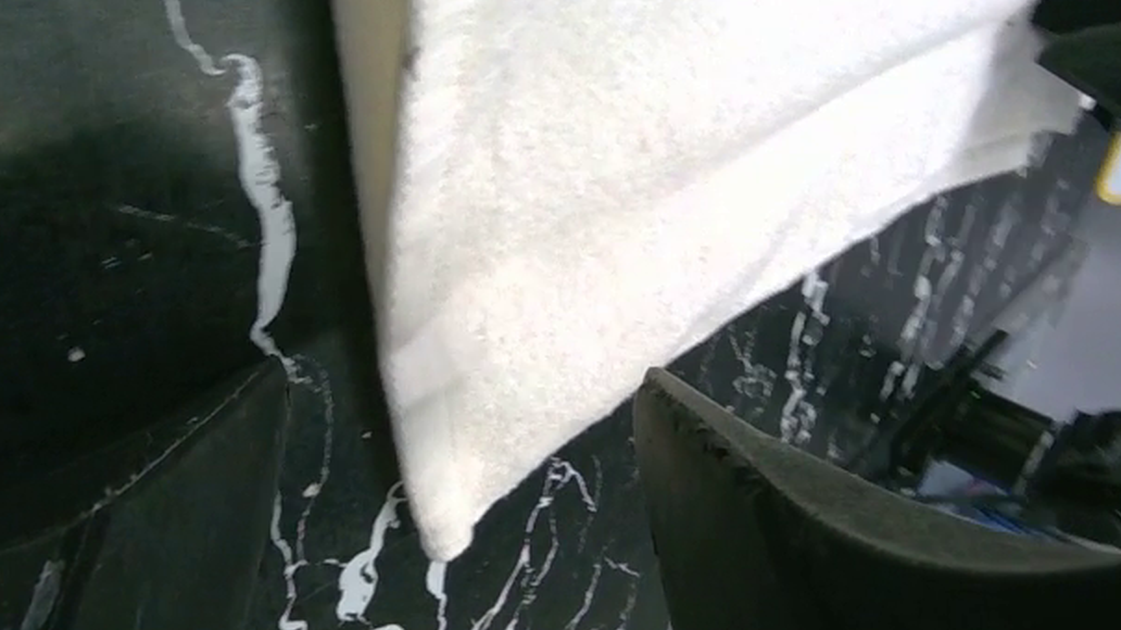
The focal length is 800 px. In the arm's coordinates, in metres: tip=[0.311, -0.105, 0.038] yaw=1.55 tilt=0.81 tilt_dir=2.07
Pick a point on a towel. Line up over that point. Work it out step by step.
Towel: pixel (688, 45)
Spot straight below the gripper: (407, 351)
Offset right in the picture ≈ 0.082 m
Offset up in the picture ≈ 0.048 m
Picture right, in the arm's axes = (cos(yaw), sin(yaw)) = (cos(1.55), sin(1.55)) = (0.021, 1.000)
Picture up, in the arm's axes = (-sin(yaw), cos(yaw)) = (-1.000, 0.021)
Move = offset right × picture right + offset up × picture up = 0.082 × (0.021, 1.000) + 0.048 × (-1.000, 0.021) = (-0.046, 0.083) m
Goal = tip + move = (0.311, -0.105) + (-0.046, 0.083) = (0.265, -0.022) m
Length of the move = √((-0.046)² + 0.083²) = 0.095 m
Lined up before moving (within 0.02 m)? 0.095 ≥ 0.02, so no
